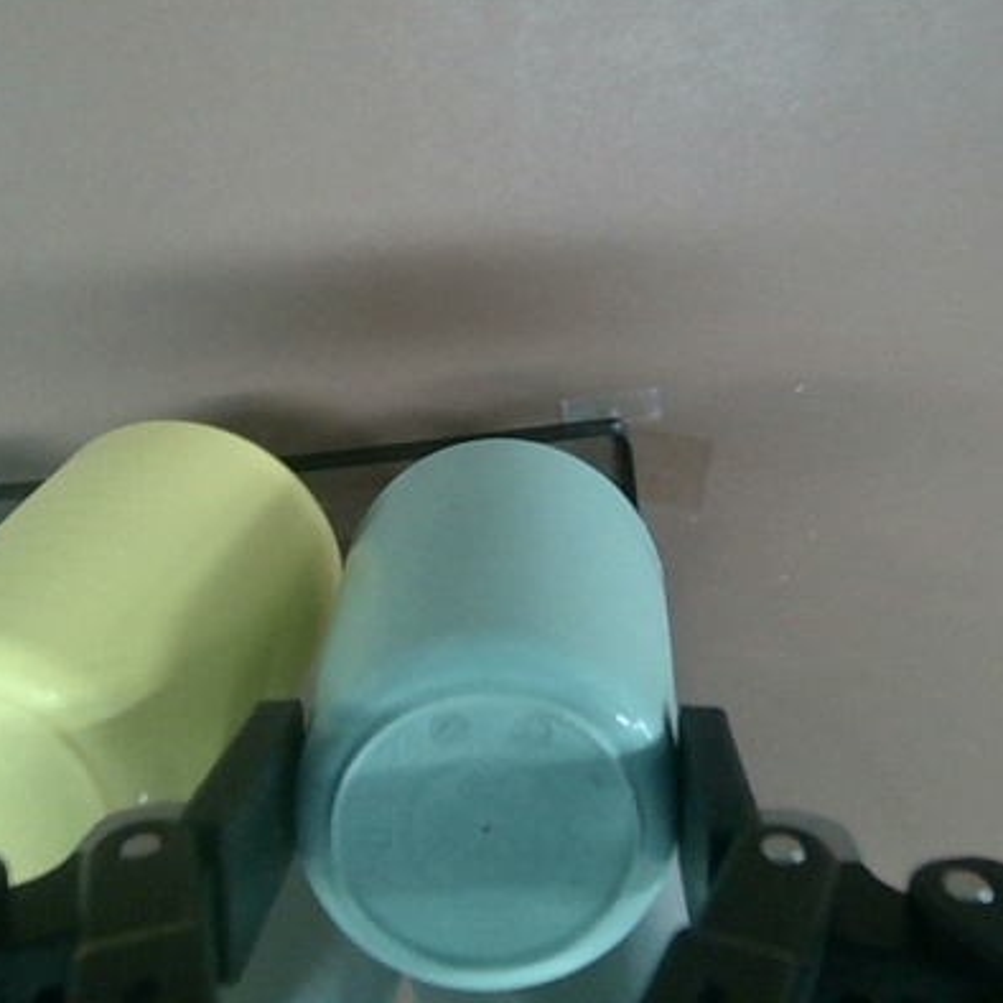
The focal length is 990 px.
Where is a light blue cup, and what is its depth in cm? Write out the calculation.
Position in the image: (490, 736)
Edge pixels: (314, 715), (673, 715)
Size in the image = 673 - 314 = 359 px
Real size: about 5.2 cm
Distance = focal length * real size / size in the image = 990 * 5.2 / 359 = 14.3 cm
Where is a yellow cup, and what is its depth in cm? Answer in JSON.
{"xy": [82, 670], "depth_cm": 15.1}
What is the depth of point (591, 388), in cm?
30.1
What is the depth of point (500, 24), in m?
0.274
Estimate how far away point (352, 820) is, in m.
0.137
